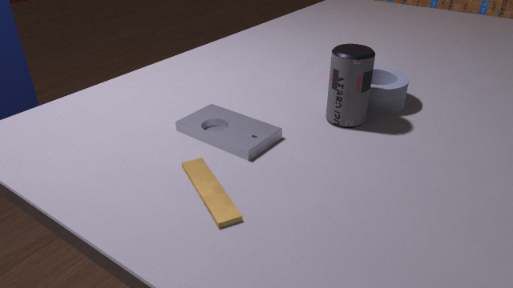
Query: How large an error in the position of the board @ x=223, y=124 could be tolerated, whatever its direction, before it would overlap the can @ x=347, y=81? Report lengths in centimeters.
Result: 9.2
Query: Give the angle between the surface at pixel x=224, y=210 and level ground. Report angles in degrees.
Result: 0
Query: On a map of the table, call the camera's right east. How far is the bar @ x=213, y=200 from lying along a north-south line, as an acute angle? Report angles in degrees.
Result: 26
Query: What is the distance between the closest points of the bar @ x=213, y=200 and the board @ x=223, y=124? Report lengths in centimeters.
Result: 4.2
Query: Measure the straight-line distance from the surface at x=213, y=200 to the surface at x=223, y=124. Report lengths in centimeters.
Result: 19.5
